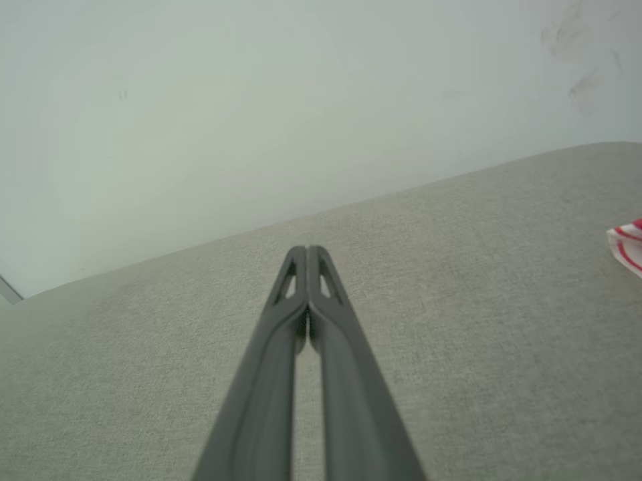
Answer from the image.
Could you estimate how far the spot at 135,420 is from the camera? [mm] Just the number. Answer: 245
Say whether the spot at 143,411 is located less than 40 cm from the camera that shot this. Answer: Yes
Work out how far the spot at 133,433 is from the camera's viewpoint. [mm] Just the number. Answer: 236
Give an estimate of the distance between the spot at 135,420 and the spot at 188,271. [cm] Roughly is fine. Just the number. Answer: 21
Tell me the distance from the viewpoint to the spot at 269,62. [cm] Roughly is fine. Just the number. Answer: 53
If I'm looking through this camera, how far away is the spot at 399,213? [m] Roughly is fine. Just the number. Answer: 0.39
